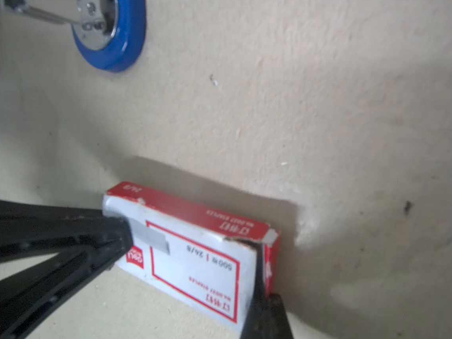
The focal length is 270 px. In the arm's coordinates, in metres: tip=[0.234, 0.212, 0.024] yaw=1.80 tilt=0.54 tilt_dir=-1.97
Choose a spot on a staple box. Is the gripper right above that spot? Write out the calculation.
Staple box: pixel (193, 256)
Spot straight below the gripper: (274, 296)
Gap right in the image ≈ -0.026 m
Gap up in the image ≈ 0.017 m
Image right, in the arm's axes = (cos(yaw), sin(yaw)) = (cos(1.80), sin(1.80)) = (-0.227, 0.974)
Image up, in the arm's axes = (-sin(yaw), cos(yaw)) = (-0.974, -0.227)
Move = gap right × image right + gap up × image up = -0.026 × (-0.227, 0.974) + 0.017 × (-0.974, -0.227) = (-0.011, -0.029) m
Target = tip + move = (0.234, 0.212) + (-0.011, -0.029) = (0.223, 0.183) m
Distance to move = √((-0.011)² + (-0.029)²) = 0.031 m
Lined up (within 0.02 m)? 0.031 ≥ 0.02, so no
